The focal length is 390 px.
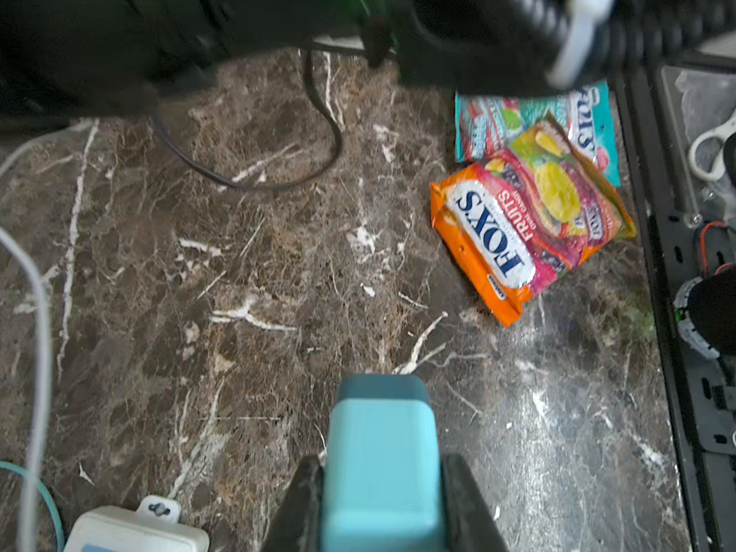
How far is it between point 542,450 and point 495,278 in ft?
0.419

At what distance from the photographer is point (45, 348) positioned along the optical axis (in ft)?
1.037

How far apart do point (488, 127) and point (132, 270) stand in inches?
13.41

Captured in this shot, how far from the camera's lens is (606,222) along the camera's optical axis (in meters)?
0.331

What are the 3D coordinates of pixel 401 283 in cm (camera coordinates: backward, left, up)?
(-34.2, -2.9, -0.5)

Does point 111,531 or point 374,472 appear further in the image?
point 111,531

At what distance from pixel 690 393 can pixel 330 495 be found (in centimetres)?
35.2

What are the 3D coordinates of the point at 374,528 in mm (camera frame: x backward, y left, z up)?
(-76, -1, -44)

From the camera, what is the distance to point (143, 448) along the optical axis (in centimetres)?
29.6

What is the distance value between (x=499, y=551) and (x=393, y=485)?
23 millimetres

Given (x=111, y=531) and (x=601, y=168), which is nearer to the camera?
(x=111, y=531)

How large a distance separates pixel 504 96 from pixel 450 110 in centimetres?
33.7

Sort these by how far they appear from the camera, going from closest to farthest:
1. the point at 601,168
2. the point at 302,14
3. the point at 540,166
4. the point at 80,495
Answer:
the point at 302,14 → the point at 80,495 → the point at 540,166 → the point at 601,168

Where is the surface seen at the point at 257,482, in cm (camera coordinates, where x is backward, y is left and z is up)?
(-29.1, 7.8, -13.7)

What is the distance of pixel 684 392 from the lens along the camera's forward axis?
0.313 metres

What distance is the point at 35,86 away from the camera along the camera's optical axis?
11.3 cm

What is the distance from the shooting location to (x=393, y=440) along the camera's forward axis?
8.9cm

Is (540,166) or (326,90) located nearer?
(540,166)

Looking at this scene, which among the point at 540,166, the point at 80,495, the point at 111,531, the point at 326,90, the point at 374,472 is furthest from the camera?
the point at 326,90

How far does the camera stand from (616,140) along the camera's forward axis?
0.398 metres

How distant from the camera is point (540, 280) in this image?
1.061ft

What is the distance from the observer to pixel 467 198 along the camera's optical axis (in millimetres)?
335

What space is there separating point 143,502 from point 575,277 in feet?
1.235
